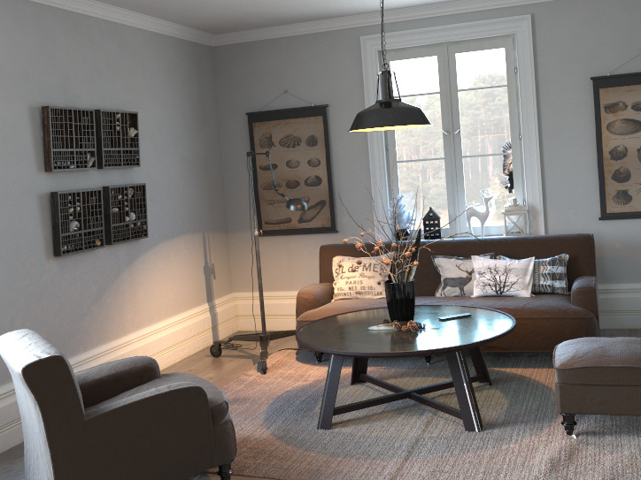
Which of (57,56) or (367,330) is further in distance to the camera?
(57,56)

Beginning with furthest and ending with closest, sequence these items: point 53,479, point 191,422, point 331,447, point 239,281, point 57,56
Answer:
1. point 239,281
2. point 57,56
3. point 331,447
4. point 191,422
5. point 53,479

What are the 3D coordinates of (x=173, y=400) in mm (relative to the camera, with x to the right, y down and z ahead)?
(-643, 703, 3485)

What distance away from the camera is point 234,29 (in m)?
6.90

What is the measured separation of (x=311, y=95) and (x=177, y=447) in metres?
4.10

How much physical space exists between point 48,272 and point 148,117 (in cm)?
167

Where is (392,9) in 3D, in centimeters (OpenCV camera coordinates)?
(60, -194, 649)

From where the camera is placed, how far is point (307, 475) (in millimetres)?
3795

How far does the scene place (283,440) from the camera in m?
4.29

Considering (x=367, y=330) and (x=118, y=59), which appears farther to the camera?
(x=118, y=59)

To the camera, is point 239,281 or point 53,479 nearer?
point 53,479

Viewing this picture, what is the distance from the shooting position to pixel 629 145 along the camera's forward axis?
6.05 meters

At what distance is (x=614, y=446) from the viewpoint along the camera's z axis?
12.5ft

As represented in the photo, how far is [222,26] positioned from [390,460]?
4.25m

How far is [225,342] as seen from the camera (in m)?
6.30

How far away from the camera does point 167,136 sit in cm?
641

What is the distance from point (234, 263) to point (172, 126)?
4.99ft

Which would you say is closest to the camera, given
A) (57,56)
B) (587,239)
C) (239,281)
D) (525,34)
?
(57,56)

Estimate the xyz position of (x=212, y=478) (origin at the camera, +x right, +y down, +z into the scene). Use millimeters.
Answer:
(-526, 1159, 3887)

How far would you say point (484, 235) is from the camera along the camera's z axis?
661 cm

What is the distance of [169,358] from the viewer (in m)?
6.24

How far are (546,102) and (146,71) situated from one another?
320cm

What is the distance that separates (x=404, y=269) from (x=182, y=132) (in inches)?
111
